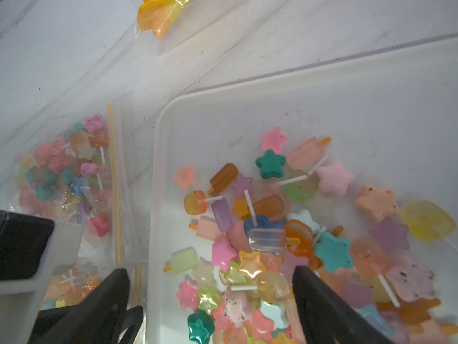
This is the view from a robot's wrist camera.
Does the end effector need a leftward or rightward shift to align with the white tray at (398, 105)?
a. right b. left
a
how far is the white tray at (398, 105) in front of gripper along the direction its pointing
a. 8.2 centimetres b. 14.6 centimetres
a
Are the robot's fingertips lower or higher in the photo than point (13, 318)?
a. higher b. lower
a
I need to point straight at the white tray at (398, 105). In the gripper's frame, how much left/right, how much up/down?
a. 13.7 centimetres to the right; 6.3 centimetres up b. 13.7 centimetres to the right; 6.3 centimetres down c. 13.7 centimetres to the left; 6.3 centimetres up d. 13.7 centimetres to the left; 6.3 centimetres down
a
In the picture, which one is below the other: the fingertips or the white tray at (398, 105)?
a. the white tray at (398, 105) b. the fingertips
b
